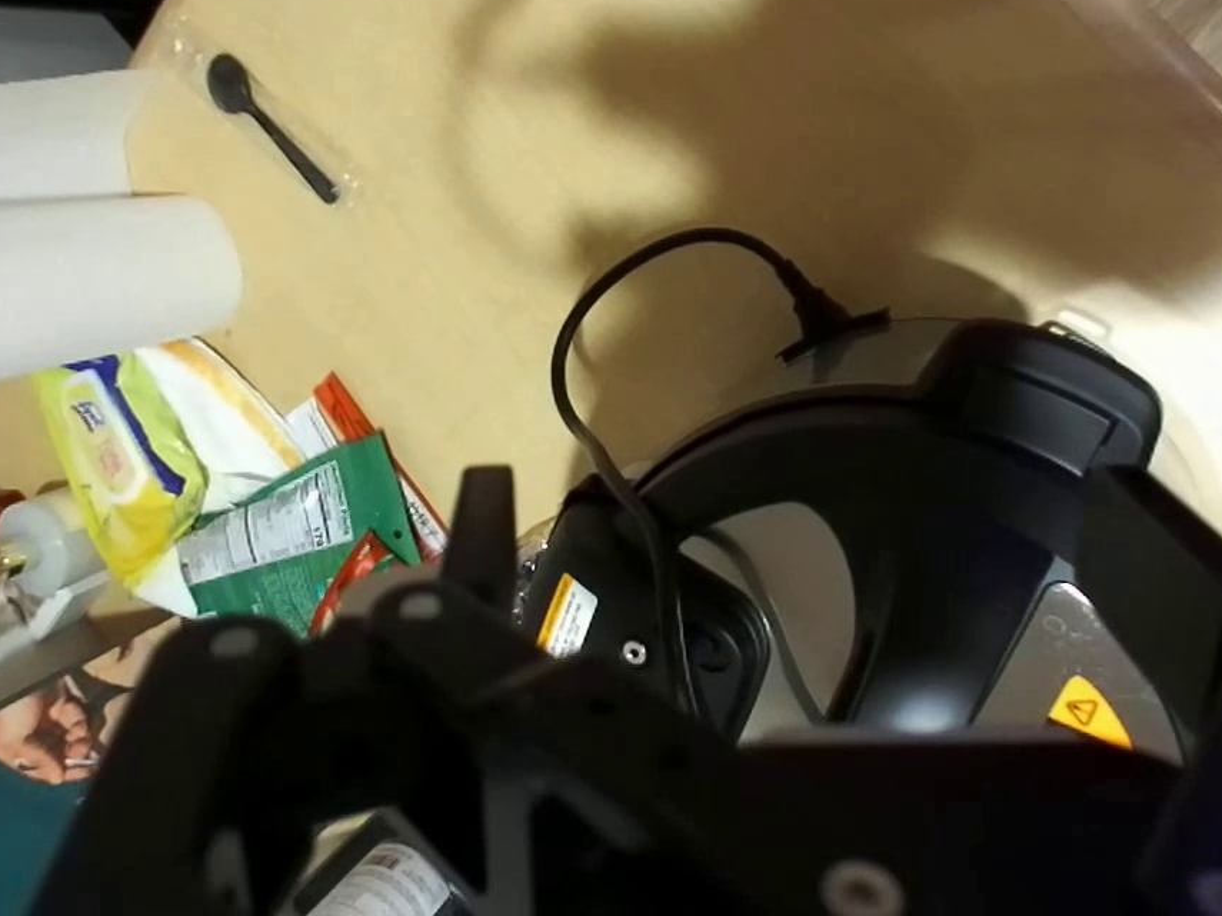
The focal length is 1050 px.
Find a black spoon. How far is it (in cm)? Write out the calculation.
Position in the image: (273, 129)
Edges: (210, 60), (316, 195)
Span in pixels = √((316 - 210)² + (195 - 60)²) = 172 px
True span ≈ 12.3 cm
Depth = focal length × true span / span in pixels = 1050 × 12.3 / 172 = 75.1 cm
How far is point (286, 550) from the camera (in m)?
0.770
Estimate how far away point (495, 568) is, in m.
0.127
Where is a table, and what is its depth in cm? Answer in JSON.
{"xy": [766, 116], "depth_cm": 60.4}
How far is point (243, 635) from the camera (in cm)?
10.7
